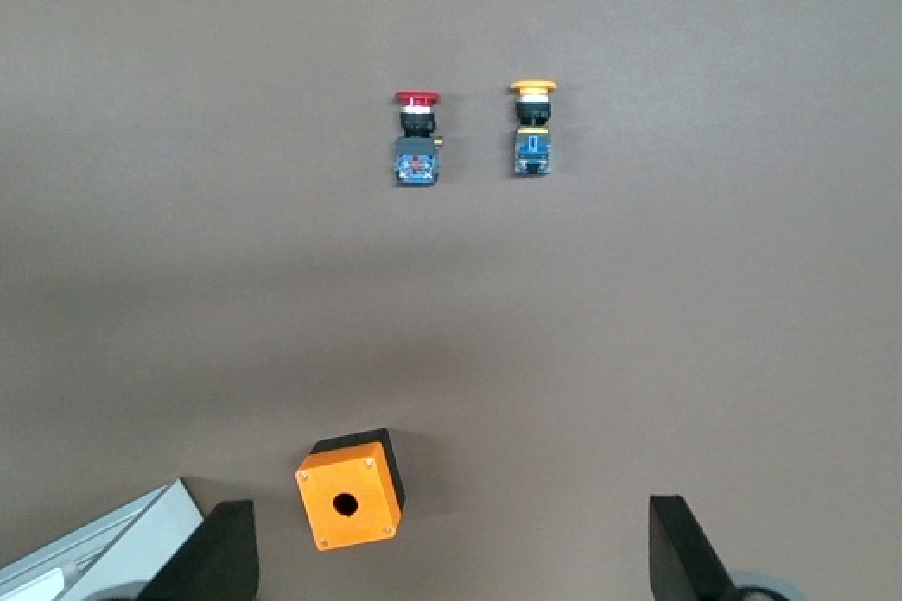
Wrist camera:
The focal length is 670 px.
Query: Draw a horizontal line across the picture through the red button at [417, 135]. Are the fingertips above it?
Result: no
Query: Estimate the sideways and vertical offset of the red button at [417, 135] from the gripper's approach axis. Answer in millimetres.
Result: left: 52 mm, then up: 123 mm
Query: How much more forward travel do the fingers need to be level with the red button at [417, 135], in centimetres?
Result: approx. 41.8 cm
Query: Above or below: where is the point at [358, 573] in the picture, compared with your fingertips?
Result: below
